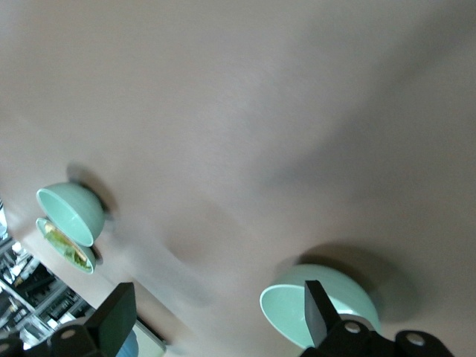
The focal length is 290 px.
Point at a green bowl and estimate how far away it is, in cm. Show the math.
Position in the image: (78, 256)
Edge pixels: (37, 227), (95, 266)
Size in the image = sqrt((95 - 37)^2 + (266 - 227)^2) = 70 px
Real size ≈ 17.0 cm
Distance = focal length * real size / size in the image = 290 * 17.0 / 70 = 70.4 cm
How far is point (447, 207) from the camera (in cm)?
22.5
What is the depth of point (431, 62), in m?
0.18
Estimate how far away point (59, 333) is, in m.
0.10
